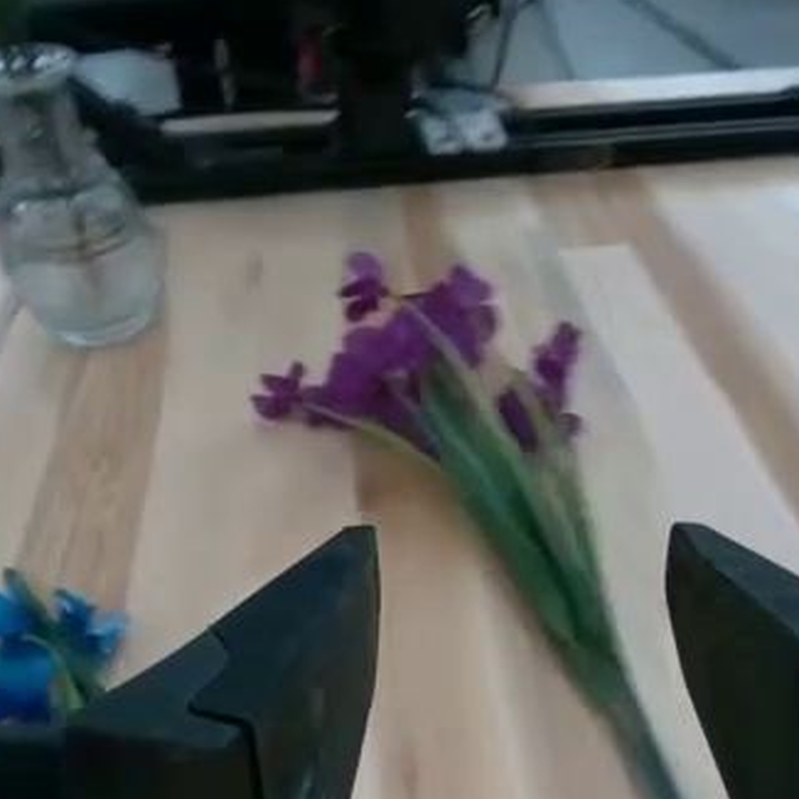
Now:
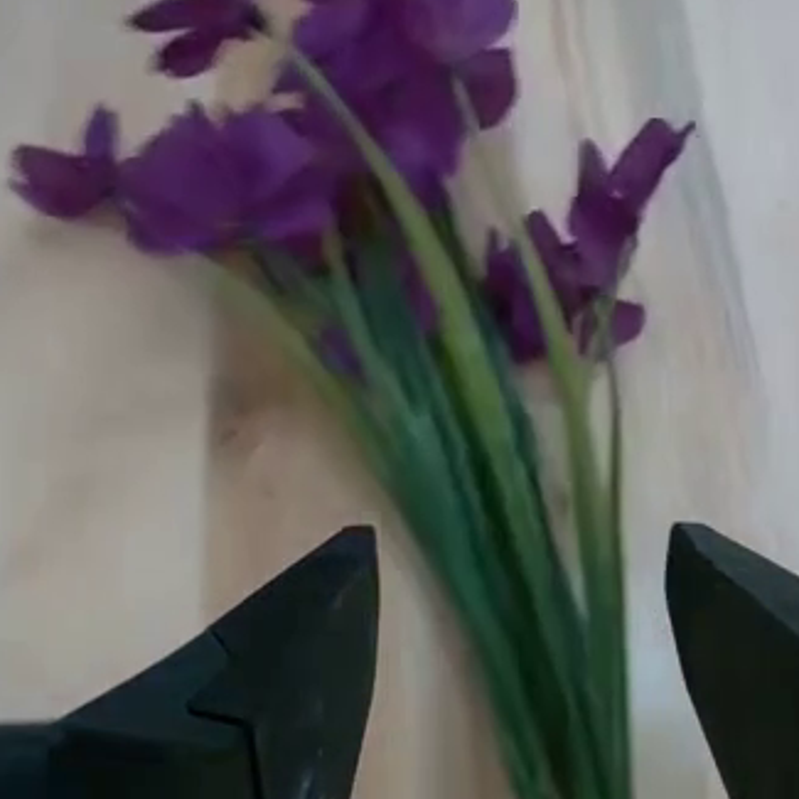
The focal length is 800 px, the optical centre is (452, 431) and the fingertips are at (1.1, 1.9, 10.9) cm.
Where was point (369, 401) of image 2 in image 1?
[448, 455]
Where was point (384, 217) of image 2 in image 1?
[446, 373]
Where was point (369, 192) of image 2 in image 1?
[438, 361]
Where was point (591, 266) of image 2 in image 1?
[549, 395]
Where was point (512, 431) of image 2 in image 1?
[532, 480]
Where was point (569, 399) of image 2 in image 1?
[556, 467]
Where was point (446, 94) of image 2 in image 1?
[466, 322]
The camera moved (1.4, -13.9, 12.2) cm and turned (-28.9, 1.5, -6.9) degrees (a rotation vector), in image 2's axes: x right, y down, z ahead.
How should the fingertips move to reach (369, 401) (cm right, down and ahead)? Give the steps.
Same point in image 1: (448, 455)
Lens distortion: small
With the camera's turn undone = (448, 455) rotated by (28.9, -1.5, 6.9) degrees = (448, 19)
Shift in y = 19 − 401 = -382 px
Pixels from centre = 19 − 431 = -412 px
Depth = (focal length × move down − pixels from centre × move ahead) ÷ shift = (800 × (-13.9) − (-412) × 12.2) ÷ (-382) = (-11120 − (-5026.4)) ÷ (-382) = -6093.6 ÷ (-382) = 16.0 cm
Right of the camera = (x − centre x) × depth ÷ focal length = (369 − 452) × 16.0 ÷ 800 = -1.7 cm
Down from the camera = (y − centre y) × depth ÷ focal length = (401 − 431) × 16.0 ÷ 800 = -0.6 cm
Offset = (right, down, depth) − fingertips = (-1.7, -0.6, 16.0) − (1.1, 1.9, 10.9) = (-2.8, -2.5, 5.1) cm
Between the fingers? no
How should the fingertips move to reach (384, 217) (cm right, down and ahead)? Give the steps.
Same point in image 1: (446, 373)
Lens distortion: small
With the camera's turn undone = (446, 373) rotated by (28.9, -1.5, 6.9) degrees = (458, -90)
Shift in y = -90 − 217 = -307 px
Pixels from centre = -90 − 431 = -521 px
Depth = (focal length × move down − pixels from centre × move ahead) ÷ shift = (800 × (-13.9) − (-521) × 12.2) ÷ (-307) = (-11120 − (-6356.2)) ÷ (-307) = -4763.8 ÷ (-307) = 15.5 cm
Right of the camera = (x − centre x) × depth ÷ focal length = (384 − 452) × 15.5 ÷ 800 = -1.3 cm
Down from the camera = (y − centre y) × depth ÷ focal length = (217 − 431) × 15.5 ÷ 800 = -4.1 cm
Offset = (right, down, depth) − fingertips = (-1.3, -4.1, 15.5) − (1.1, 1.9, 10.9) = (-2.4, -6.0, 4.6) cm
Between the fingers? no
